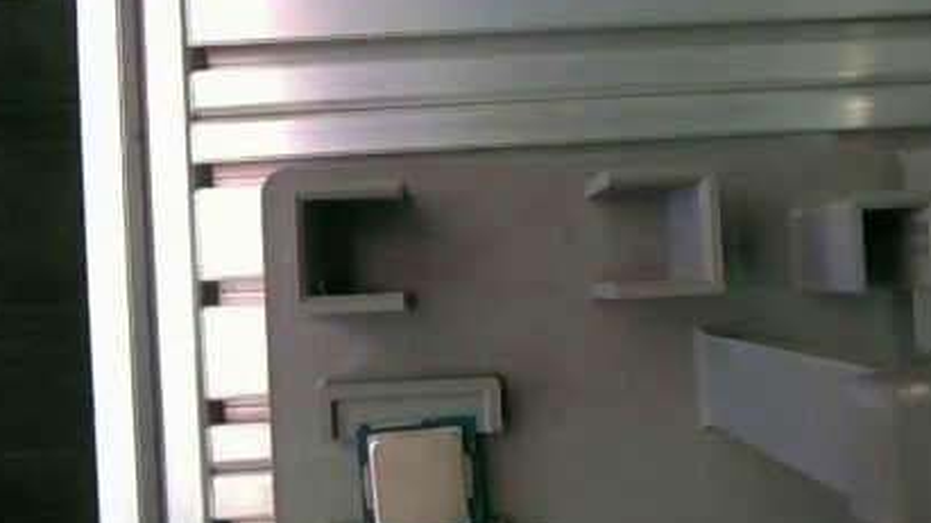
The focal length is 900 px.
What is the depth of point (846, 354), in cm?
30.6
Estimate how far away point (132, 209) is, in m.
0.30
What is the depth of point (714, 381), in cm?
28.8
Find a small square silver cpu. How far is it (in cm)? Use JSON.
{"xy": [417, 469], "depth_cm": 28.3}
